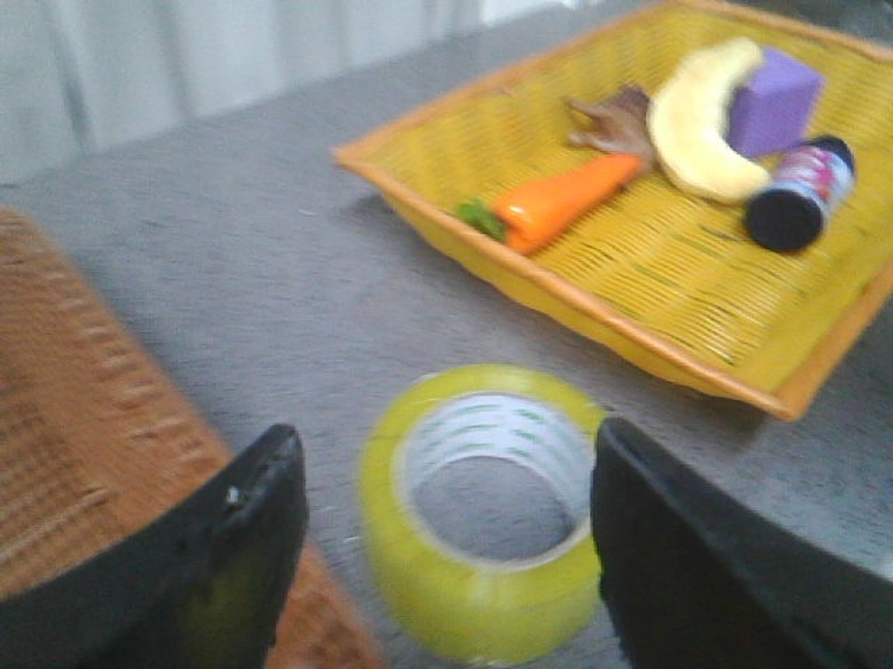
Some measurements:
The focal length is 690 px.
> Would the gripper have to move left or right to meet the yellow basket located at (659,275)? Answer in a sentence.
Relative to the end effector, the yellow basket falls on the right.
> What's the approach-axis offset to the yellow basket from the fingertips? Answer in a sentence.
Ignoring sideways offset, the yellow basket is ahead of the fingertips along the approach axis by 313 millimeters.
> how much distance between gripper fingers and the carrot
Answer in a sentence.
The Euclidean distance from the gripper fingertips to the carrot is 318 millimeters.
